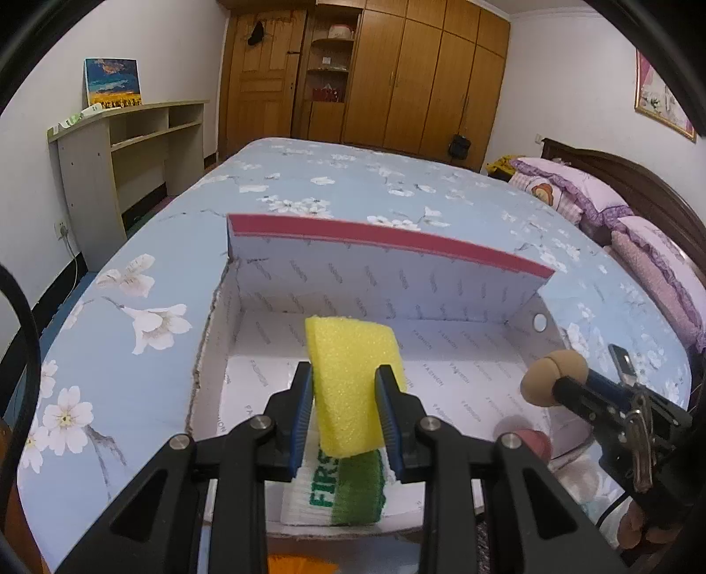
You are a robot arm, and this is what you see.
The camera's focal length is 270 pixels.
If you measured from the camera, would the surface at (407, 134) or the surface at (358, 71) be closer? the surface at (358, 71)
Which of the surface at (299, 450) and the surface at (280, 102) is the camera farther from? the surface at (280, 102)
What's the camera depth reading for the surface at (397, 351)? approx. 146mm
